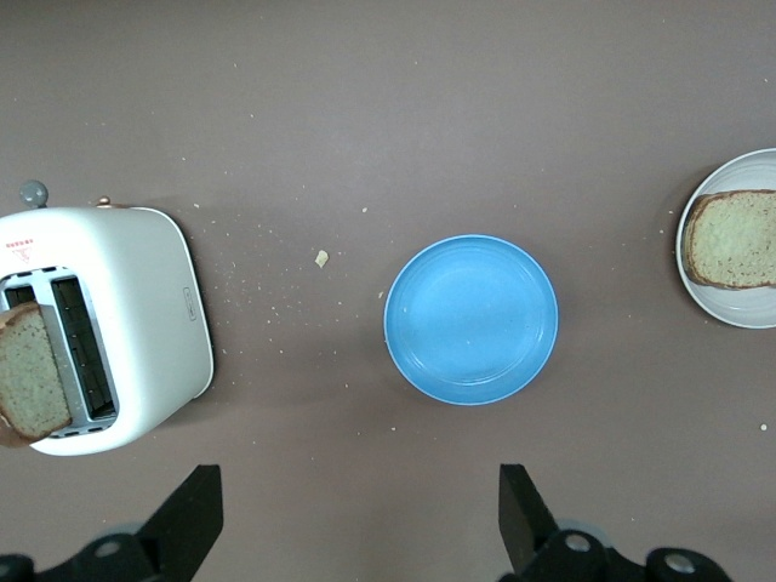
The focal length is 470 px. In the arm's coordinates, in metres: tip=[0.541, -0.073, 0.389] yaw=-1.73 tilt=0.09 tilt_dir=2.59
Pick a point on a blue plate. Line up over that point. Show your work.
Blue plate: at (469, 306)
Going straight down, the gripper lands at: (394, 292)
Offset right in the picture: about 0.087 m
Offset up in the picture: about -0.018 m
Picture right, in the arm's axes = (cos(yaw), sin(yaw)) = (cos(-1.73), sin(-1.73)) = (-0.159, -0.987)
Picture up, in the arm's axes = (-sin(yaw), cos(yaw)) = (0.987, -0.159)
Move = offset right * picture right + offset up * picture up = 0.087 * (-0.159, -0.987) + (-0.018) * (0.987, -0.159) = (-0.032, -0.083) m
Target = tip + move = (0.541, -0.073) + (-0.032, -0.083) = (0.509, -0.156) m
Distance to move = sqrt((-0.032)^2 + (-0.083)^2) = 0.089 m
Already lined up (within 0.02 m)? 0.089 >= 0.02, so no
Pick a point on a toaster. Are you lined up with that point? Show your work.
Toaster: at (106, 267)
Going straight down, the gripper lands at: (394, 292)
Offset right in the picture: about -0.241 m
Offset up in the picture: about 0.048 m
Picture right, in the arm's axes = (cos(yaw), sin(yaw)) = (cos(-1.73), sin(-1.73)) = (-0.159, -0.987)
Picture up, in the arm's axes = (-sin(yaw), cos(yaw)) = (0.987, -0.159)
Move = offset right * picture right + offset up * picture up = -0.241 * (-0.159, -0.987) + 0.048 * (0.987, -0.159) = (0.086, 0.230) m
Target = tip + move = (0.541, -0.073) + (0.086, 0.230) = (0.627, 0.157) m
Distance to move = sqrt(0.086^2 + 0.230^2) = 0.246 m
Lined up (within 0.02 m)? 0.246 >= 0.02, so no
